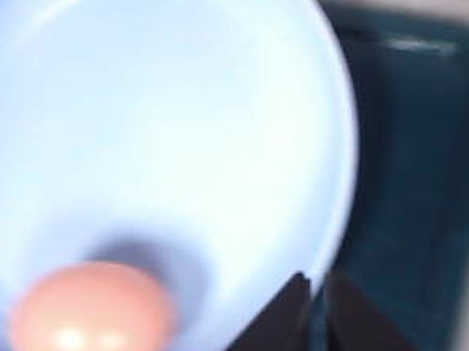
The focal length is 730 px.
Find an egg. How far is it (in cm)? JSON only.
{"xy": [94, 322], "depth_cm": 25.5}
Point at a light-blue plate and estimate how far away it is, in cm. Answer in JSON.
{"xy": [28, 57], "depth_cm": 31.5}
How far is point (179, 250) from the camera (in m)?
0.29
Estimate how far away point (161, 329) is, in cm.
26.8
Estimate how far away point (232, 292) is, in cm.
28.7
